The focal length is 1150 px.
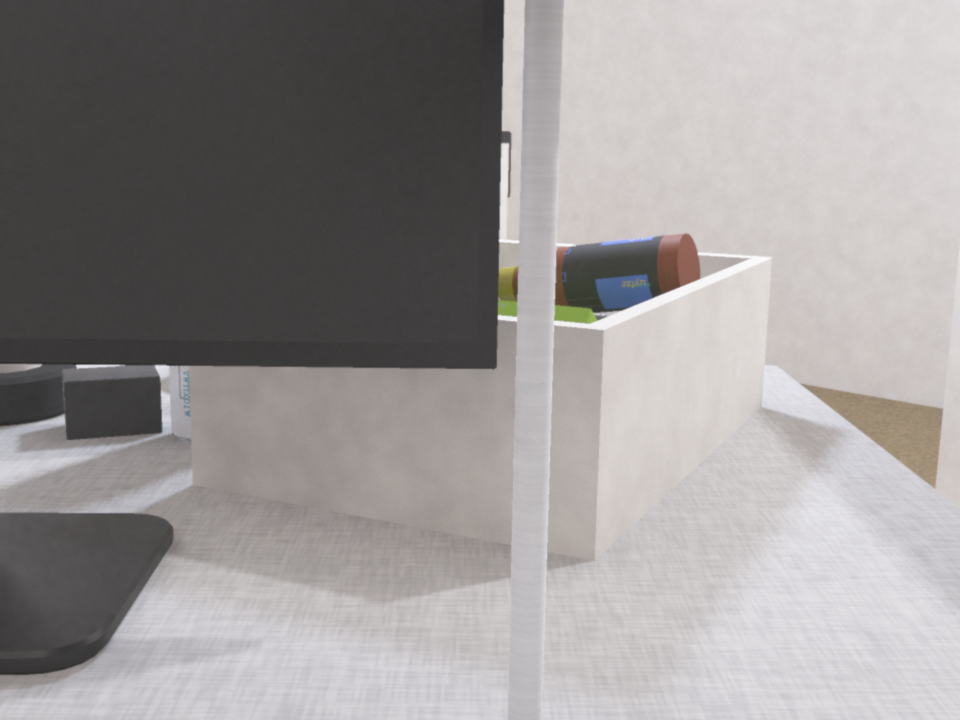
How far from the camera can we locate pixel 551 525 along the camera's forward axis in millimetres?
597

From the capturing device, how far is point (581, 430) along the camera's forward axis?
581 mm

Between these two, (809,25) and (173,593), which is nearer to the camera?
(173,593)

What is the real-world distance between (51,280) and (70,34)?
0.345 feet

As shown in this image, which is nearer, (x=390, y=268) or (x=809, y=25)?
(x=390, y=268)

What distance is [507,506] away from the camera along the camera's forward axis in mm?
607

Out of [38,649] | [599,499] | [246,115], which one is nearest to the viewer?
[38,649]

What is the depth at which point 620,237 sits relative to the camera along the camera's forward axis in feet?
14.613

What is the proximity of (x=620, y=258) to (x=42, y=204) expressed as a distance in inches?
17.17

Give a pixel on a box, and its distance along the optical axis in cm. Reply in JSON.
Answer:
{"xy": [112, 401], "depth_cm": 79.8}

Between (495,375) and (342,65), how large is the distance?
18.3cm

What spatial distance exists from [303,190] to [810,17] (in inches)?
144.44

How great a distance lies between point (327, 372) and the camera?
643 mm

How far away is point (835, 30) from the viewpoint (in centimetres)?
376.1

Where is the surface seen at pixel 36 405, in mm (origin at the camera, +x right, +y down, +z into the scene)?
(-321, 33, 833)

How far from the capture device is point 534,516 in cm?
35.2

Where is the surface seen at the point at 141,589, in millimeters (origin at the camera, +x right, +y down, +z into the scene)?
(-158, 107, 537)

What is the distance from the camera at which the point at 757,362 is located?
893mm
